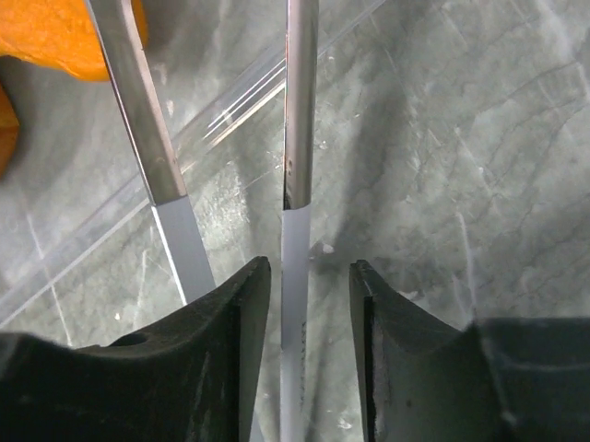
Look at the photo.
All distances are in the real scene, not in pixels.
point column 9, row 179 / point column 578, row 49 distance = 287 mm.
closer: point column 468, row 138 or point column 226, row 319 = Point column 226, row 319.
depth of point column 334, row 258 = 157 mm.
